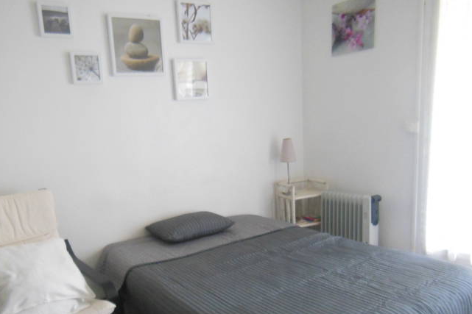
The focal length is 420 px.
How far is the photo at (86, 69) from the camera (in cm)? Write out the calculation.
Edge pixels: (70, 68), (101, 68)
Real size ≈ 20.4 cm
Size in pixels = 101 − 70 = 31 px
Distance from the camera = focal length × real size ÷ size in pixels = 420 × 20.4 ÷ 31 = 276.4 cm
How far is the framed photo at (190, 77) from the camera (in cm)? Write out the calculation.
Edge pixels: (190, 58), (190, 99)
Real size ≈ 31.9 cm
Size in pixels = 99 − 58 = 41 px
Distance from the camera = focal length × real size ÷ size in pixels = 420 × 31.9 ÷ 41 = 326.8 cm
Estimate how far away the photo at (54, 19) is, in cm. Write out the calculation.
Edge pixels: (38, 18), (70, 18)
Real size ≈ 20.5 cm
Size in pixels = 70 − 38 = 32 px
Distance from the camera = focal length × real size ÷ size in pixels = 420 × 20.5 ÷ 32 = 269.1 cm
